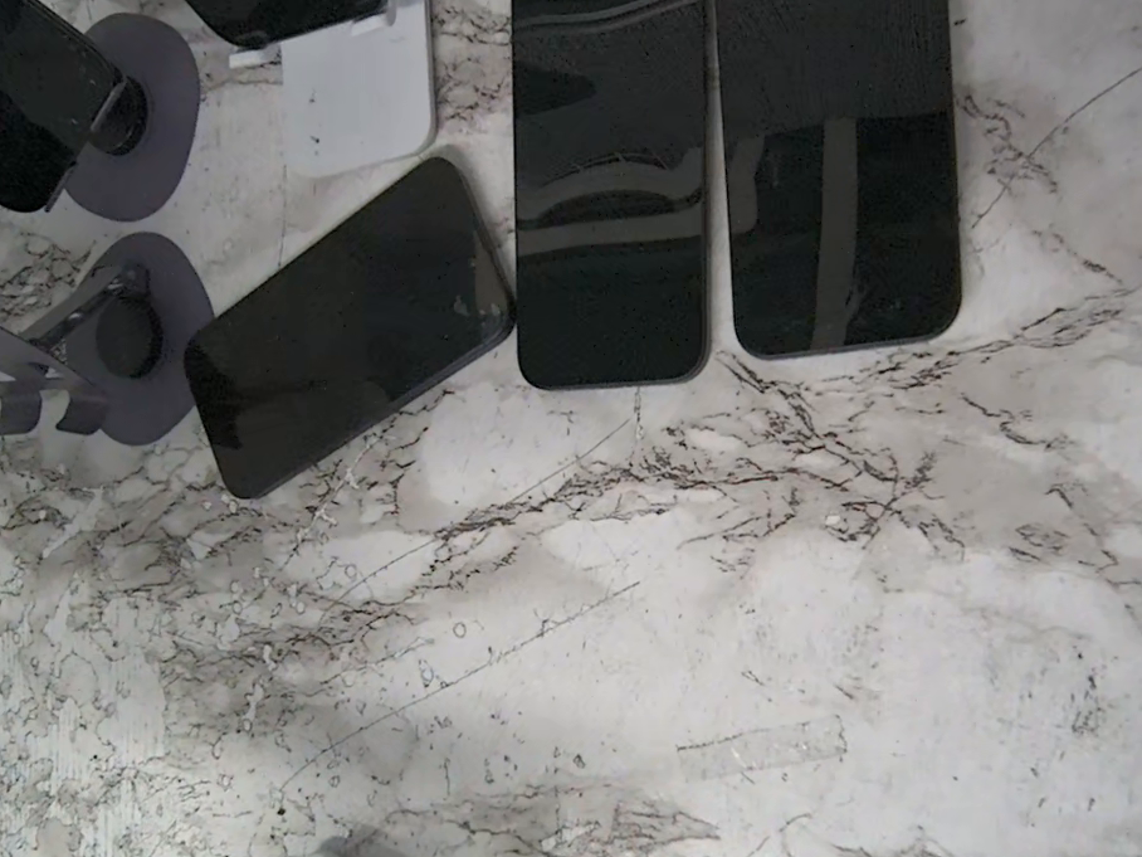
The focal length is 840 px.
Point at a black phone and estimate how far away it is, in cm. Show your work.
Pixel: (385, 306)
Edges: (294, 259), (398, 409)
Apparent span = √((398 - 294)² + (409 - 259)²) = 183 px
Actual span ≈ 7.5 cm
Depth = focal length · actual span / apparent span = 840 · 7.5 / 183 = 34.4 cm
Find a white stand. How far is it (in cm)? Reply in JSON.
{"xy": [360, 66], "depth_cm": 32.6}
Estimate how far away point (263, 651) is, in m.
0.357
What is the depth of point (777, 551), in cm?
28.5
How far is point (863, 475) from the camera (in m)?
0.276
